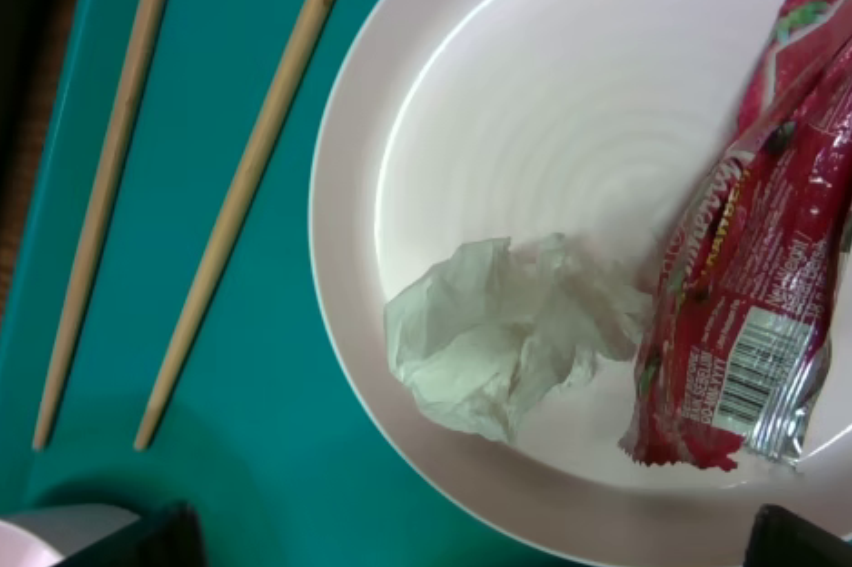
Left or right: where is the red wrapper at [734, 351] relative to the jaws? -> right
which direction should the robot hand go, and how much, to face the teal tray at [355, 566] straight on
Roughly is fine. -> left: 40 mm, down: 87 mm
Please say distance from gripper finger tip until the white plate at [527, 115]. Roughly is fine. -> 124 mm
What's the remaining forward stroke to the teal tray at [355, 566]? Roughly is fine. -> 74 mm
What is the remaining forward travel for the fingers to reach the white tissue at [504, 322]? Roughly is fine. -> 58 mm
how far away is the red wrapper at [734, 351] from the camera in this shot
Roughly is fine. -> 148 mm
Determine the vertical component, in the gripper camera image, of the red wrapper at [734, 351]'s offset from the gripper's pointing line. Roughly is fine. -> up: 2 mm
